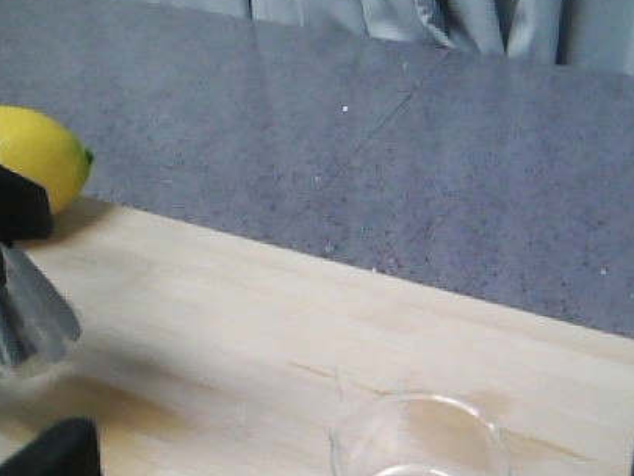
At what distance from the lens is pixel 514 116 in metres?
0.542

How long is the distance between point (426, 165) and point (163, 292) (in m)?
0.202

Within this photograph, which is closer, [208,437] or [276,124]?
[208,437]

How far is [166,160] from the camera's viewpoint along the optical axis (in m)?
0.519

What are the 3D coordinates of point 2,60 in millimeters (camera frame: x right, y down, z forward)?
(-262, -148, 677)

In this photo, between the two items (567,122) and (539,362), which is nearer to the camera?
(539,362)

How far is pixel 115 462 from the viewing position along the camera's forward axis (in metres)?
0.290

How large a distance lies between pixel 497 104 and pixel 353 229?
0.189m

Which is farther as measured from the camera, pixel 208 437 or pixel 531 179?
pixel 531 179

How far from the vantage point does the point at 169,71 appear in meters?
0.641

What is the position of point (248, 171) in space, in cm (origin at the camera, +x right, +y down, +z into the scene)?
(-4.4, -4.3, 50.1)

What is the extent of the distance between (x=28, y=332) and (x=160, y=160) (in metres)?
0.261

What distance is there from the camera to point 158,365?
33.2cm

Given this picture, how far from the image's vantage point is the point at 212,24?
0.722 metres

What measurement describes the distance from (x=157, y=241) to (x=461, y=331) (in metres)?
0.169

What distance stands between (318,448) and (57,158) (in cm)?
21.0

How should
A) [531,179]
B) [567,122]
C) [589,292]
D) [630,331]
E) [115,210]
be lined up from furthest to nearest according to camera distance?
[567,122]
[531,179]
[115,210]
[589,292]
[630,331]

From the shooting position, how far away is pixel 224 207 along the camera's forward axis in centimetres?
46.7

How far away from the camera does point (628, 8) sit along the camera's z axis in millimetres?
589

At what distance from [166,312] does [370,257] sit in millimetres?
115

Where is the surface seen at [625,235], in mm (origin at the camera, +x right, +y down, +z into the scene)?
(171, -1, 415)

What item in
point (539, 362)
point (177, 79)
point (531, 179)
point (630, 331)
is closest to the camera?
point (539, 362)

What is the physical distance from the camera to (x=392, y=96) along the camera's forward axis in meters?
0.580
